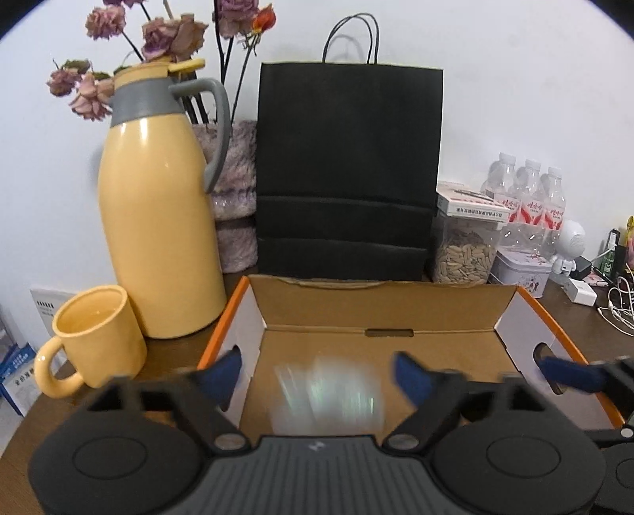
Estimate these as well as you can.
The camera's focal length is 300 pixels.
The camera sees pixel (206, 133) at a depth of 34.5 centimeters.
The camera sees pixel (531, 164) at a depth of 40.3 centimeters.
The camera sees pixel (462, 330) at a depth of 33.7 centimeters.
The camera sees pixel (400, 347) at a depth of 31.9 centimeters.
The camera sees pixel (92, 193) at a depth of 52.3 centimeters.
The camera sees pixel (329, 179) at a depth of 38.8 centimeters.
